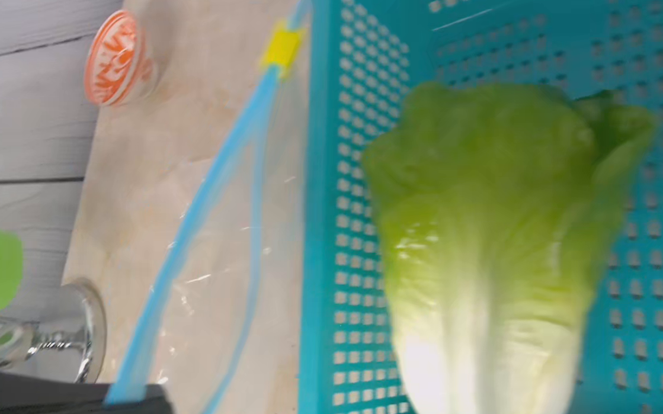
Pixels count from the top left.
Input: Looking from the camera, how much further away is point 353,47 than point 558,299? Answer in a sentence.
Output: In this image, point 353,47 is behind point 558,299 by roughly 0.066 m.
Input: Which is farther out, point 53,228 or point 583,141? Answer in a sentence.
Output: Of point 53,228 and point 583,141, the one with the larger depth is point 53,228.
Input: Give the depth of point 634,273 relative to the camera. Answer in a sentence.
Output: From where the picture was taken, point 634,273 is about 0.244 m away.
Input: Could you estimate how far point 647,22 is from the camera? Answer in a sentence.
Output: From the lens, point 647,22 is about 0.271 m away.
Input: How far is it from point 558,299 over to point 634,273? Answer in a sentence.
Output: A straight line from point 558,299 to point 634,273 would be 0.088 m long.
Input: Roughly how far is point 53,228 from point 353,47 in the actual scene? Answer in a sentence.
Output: The distance of point 53,228 from point 353,47 is about 0.543 m.
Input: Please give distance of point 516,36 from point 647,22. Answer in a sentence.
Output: Taking depth into account, point 516,36 and point 647,22 are 0.064 m apart.
